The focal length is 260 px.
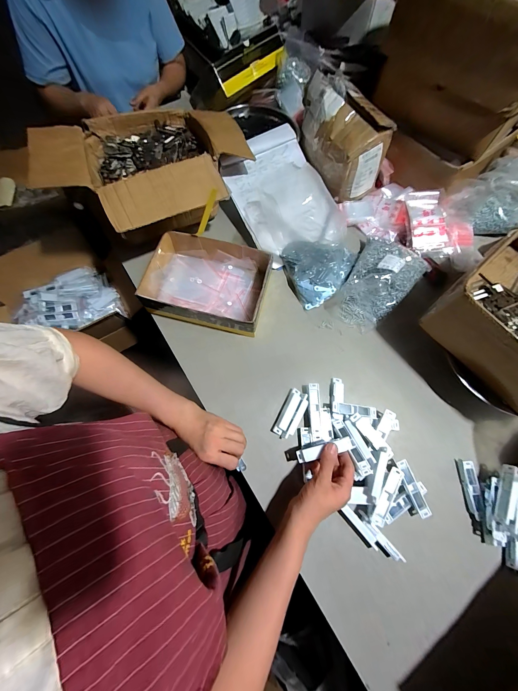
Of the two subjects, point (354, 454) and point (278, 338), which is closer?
point (354, 454)

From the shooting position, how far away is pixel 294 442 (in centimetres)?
50.5

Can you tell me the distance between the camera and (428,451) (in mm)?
502

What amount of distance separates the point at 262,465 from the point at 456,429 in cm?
39.3

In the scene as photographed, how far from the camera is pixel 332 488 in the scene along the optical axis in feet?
1.332

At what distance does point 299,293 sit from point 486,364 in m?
0.366

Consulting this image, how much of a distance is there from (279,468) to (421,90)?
0.832 meters

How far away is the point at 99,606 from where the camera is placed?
0.167 metres

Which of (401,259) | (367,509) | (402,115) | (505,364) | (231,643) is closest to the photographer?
(231,643)

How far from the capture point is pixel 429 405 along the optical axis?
1.778ft

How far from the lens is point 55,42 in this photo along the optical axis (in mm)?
716

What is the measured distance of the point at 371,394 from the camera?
0.548 metres

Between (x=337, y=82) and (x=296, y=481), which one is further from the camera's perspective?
(x=337, y=82)

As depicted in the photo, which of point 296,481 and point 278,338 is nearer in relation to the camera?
point 296,481

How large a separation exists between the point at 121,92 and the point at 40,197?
1.551 ft

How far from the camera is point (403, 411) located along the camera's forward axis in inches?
21.09

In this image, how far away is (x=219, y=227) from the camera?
27.23 inches

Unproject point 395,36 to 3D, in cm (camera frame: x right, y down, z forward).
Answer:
(28.0, -63.0, 53.6)

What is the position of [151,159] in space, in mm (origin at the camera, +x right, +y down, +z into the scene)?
(-256, -441, 624)

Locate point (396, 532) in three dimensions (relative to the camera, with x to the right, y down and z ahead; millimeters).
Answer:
(242, 329, 463)

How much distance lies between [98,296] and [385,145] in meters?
0.832

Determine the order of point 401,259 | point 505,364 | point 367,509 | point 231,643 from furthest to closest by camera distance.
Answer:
point 401,259 > point 367,509 > point 505,364 > point 231,643

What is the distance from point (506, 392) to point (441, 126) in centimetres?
58.6
